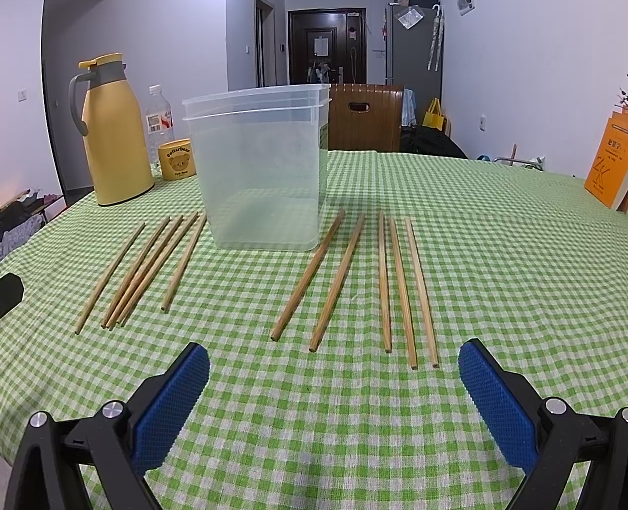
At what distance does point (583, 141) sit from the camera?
69.5 cm

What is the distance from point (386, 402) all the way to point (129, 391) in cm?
18.9

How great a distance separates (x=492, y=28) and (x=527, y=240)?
69.92 inches

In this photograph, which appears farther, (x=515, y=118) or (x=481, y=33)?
(x=481, y=33)

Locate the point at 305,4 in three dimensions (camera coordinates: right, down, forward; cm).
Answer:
(-20.5, -383.9, 357.2)

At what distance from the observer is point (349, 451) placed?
0.507 ft

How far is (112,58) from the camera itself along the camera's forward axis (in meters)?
0.423

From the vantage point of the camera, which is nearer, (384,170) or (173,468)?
(173,468)

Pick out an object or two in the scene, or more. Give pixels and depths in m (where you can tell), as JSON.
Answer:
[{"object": "empty clear plastic container", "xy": [258, 168]}, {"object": "yellow thermos jug", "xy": [110, 133], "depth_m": 0.474}, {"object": "yellow bear mug", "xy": [176, 159], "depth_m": 0.614}, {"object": "water bottle", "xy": [158, 119]}]

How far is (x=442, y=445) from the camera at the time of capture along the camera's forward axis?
5.87 inches

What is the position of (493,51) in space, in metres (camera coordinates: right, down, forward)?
(1.043, -1.222, 1.307)

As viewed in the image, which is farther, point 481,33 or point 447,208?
point 481,33

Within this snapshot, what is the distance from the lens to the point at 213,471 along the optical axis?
5.63 inches

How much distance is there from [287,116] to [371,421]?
25.9cm

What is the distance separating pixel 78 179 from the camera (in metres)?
3.200

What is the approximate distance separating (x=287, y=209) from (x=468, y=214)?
0.266 meters

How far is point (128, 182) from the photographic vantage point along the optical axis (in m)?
0.538

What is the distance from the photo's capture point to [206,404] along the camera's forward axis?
185mm
